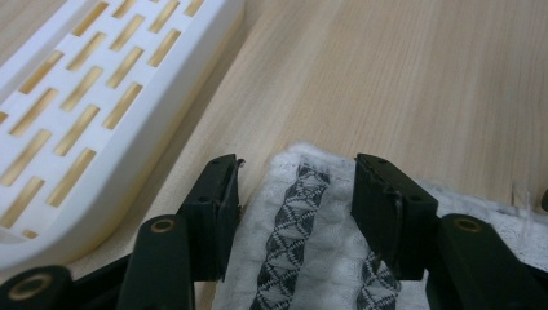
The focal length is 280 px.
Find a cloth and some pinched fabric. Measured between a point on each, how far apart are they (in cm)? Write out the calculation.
Cloth: pixel (301, 262), depth ≈ 9.7 cm
Pinched fabric: pixel (278, 274), depth ≈ 9.5 cm
Difference across the image ≈ 0.9 cm
Depth difference = 9.7 − 9.5 = 0.2 cm
Total distance = √(difference across the image² + depth difference²) = √(0.9² + 0.2²) = 0.9 cm
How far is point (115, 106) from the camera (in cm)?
10.8
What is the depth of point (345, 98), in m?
0.14
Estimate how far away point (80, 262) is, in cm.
9.7
